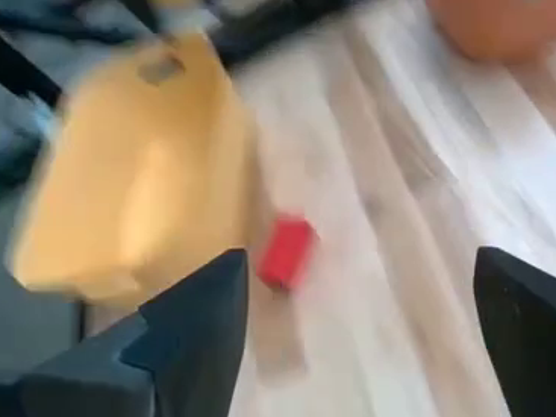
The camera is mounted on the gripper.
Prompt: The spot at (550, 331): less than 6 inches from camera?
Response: Yes

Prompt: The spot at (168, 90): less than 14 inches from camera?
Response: No

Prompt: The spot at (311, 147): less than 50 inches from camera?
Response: Yes

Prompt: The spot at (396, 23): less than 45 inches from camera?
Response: Yes

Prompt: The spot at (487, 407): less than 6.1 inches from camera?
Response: No

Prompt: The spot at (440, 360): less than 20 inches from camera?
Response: Yes

